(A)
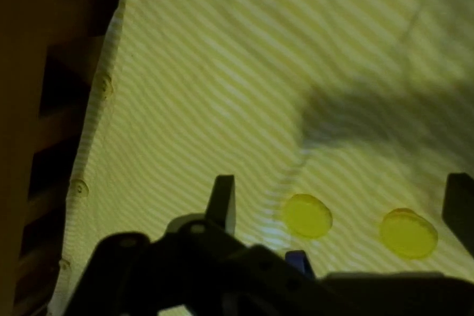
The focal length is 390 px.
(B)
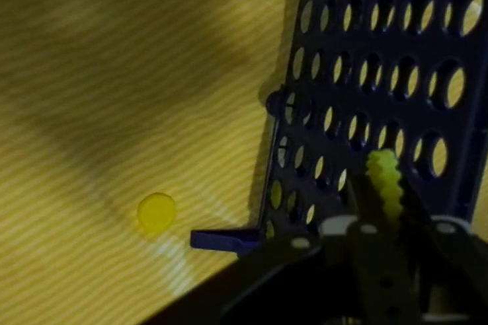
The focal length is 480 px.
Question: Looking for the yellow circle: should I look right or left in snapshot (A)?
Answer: right

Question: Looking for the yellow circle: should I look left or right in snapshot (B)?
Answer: left

